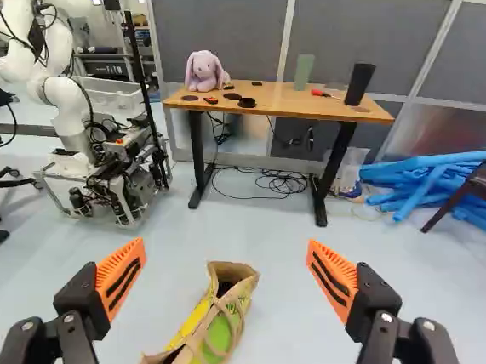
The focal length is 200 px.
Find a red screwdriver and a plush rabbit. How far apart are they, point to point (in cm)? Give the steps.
Red screwdriver: pixel (317, 93), depth ≈ 103.6 cm
Plush rabbit: pixel (205, 74), depth ≈ 97.4 cm
Difference in the image plane ≈ 56.7 cm
Depth difference = 103.6 − 97.4 = 6.2 cm
Straight-line distance = √(difference in the image plane² + depth difference²) = √(56.7² + 6.2²) = 57.0 cm
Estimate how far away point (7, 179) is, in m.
1.63
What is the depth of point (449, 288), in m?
0.92
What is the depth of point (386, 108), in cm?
124.3
